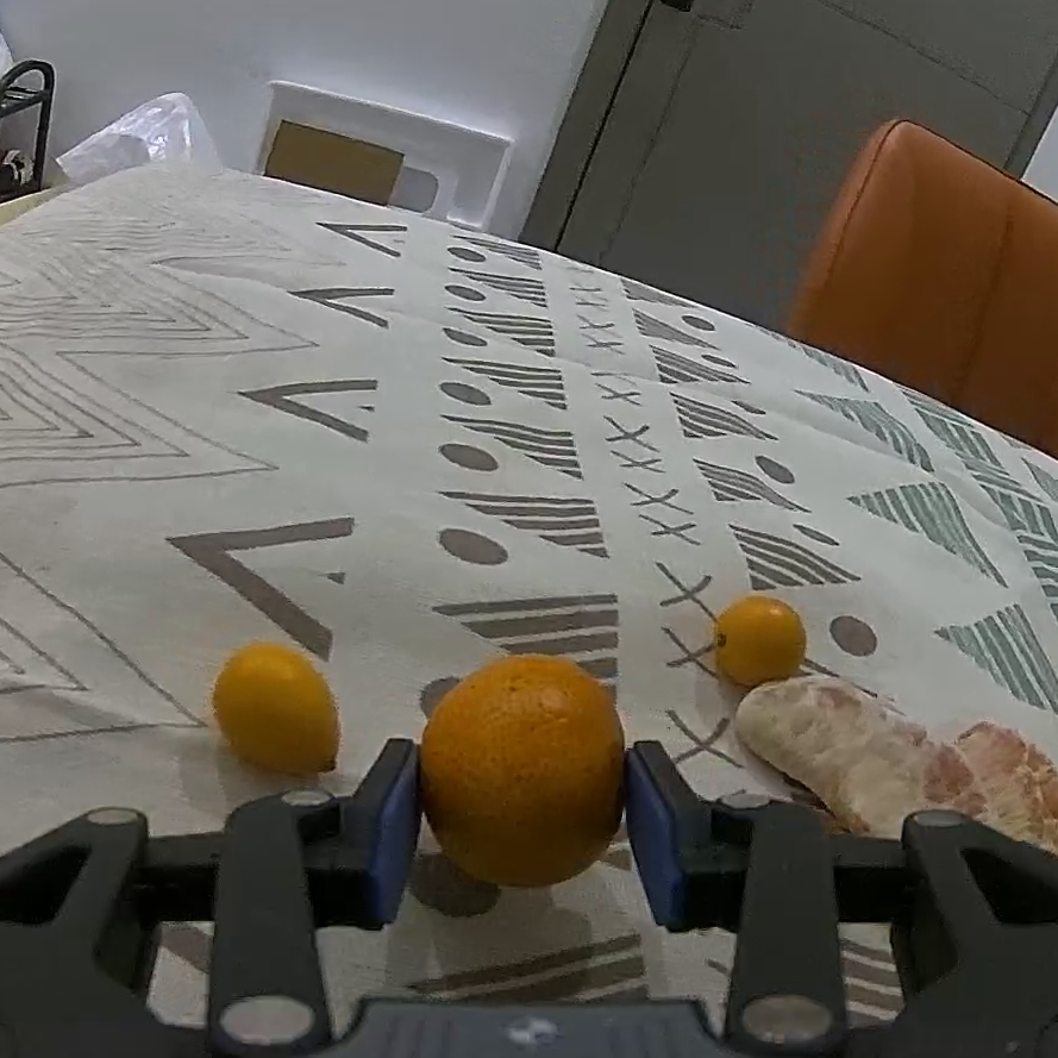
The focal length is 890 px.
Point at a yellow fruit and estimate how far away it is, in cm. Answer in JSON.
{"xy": [276, 724], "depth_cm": 16.2}
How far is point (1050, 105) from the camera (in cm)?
138.6
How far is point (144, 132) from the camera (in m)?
1.291
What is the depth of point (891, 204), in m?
0.646
